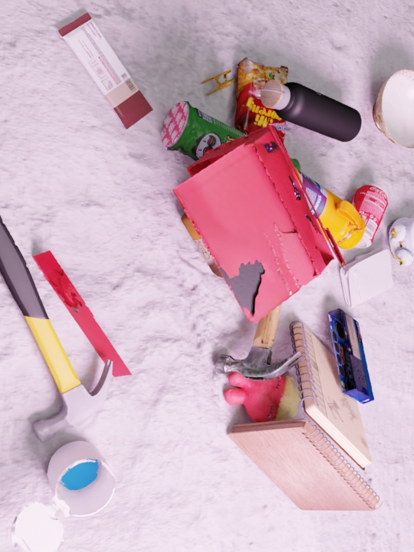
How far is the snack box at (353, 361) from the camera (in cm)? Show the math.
Opposite edges: (341, 309), (359, 402)
Real size ≈ 16.2 cm
Size in pixels = √((359 − 341)² + (402 − 309)²) = 95 px
Focal length ≈ 700 px
Depth = focal length × real size / size in pixels = 700 × 16.2 / 95 = 119.4 cm
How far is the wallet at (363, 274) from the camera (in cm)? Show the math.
Opposite edges: (341, 286), (392, 269)
Real size ≈ 9.7 cm
Size in pixels = √((392 − 341)² + (286 − 269)²) = 54 px
Depth = focal length × real size / size in pixels = 700 × 9.7 / 54 = 125.7 cm
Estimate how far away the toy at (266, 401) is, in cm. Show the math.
Opposite edges: (224, 396), (300, 398)
Real size ≈ 12.2 cm
Size in pixels = √((300 − 224)² + (398 − 396)²) = 76 px
Depth = focal length × real size / size in pixels = 700 × 12.2 / 76 = 112.4 cm
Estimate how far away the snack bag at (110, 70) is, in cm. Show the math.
Opposite edges: (72, 21), (140, 119)
Real size ≈ 17.0 cm
Size in pixels = √((140 − 72)² + (119 − 21)²) = 119 px
Depth = focal length × real size / size in pixels = 700 × 17.0 / 119 = 100.0 cm
